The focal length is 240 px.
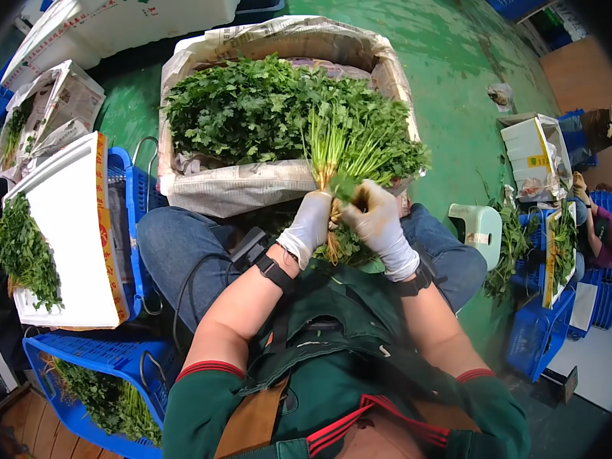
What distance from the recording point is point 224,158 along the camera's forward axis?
475 millimetres

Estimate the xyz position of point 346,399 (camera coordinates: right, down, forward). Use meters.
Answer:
(0.039, 0.154, 0.171)

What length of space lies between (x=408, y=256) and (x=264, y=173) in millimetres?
299

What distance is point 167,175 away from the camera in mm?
415

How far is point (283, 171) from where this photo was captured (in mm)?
444

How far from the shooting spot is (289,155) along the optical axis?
462 millimetres

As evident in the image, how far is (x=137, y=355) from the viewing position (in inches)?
16.69

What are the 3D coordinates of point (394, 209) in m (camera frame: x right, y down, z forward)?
(0.115, -0.027, 0.292)

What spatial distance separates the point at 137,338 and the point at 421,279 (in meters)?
0.857

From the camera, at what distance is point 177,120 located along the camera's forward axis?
35.4cm

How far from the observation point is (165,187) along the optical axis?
41.8 centimetres

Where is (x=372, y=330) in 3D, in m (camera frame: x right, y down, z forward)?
(0.109, 0.163, 0.348)

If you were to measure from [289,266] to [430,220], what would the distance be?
1.577ft

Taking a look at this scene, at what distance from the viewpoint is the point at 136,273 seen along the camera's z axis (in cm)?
42.3

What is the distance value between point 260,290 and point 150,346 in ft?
1.605

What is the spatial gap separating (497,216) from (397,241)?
0.756m

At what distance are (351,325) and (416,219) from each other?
1.302ft

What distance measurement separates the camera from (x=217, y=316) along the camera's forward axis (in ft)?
0.976
